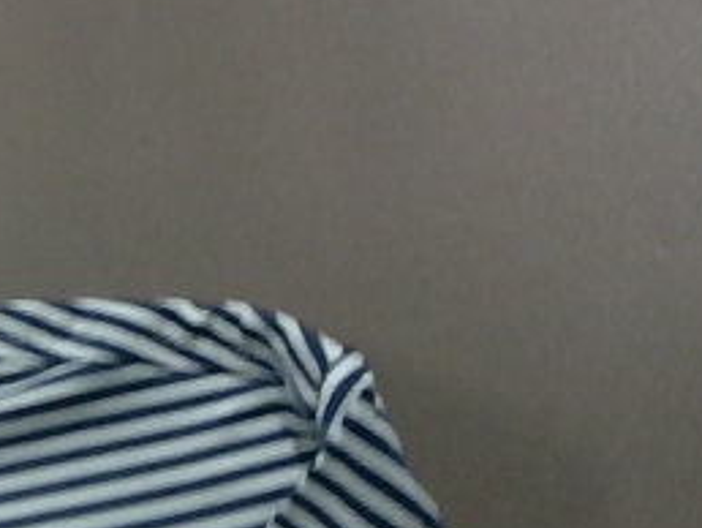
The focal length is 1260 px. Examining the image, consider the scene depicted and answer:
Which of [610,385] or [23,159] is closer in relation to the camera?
[610,385]

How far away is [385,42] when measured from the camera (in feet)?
0.967

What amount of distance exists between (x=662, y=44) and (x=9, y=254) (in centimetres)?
16.1

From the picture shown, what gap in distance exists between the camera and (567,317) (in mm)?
269

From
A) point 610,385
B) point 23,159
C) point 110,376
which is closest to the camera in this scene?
point 610,385

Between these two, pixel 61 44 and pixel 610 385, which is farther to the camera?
pixel 61 44

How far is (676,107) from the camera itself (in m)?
0.274

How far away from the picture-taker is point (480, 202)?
11.01 inches

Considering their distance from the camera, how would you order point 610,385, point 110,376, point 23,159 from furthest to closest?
1. point 23,159
2. point 110,376
3. point 610,385

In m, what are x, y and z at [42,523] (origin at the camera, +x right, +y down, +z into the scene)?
(-0.067, 0.057, 0.277)

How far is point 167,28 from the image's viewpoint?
0.310 metres

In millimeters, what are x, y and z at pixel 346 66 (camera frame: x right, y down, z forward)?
(-1, -47, 296)

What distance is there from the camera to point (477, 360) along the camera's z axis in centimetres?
27.1

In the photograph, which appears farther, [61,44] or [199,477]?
[61,44]

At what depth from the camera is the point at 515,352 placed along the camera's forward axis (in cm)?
26.9

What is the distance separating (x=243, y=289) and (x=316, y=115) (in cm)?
4.5

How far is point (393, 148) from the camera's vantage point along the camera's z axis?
288 millimetres

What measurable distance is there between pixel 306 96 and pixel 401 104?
2.3cm

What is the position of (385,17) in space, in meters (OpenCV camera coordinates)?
(0.008, -0.059, 0.296)

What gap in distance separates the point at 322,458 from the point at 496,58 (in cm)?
10.0

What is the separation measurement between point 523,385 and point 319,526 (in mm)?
52

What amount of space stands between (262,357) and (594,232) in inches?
3.04

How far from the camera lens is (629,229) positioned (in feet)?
0.887
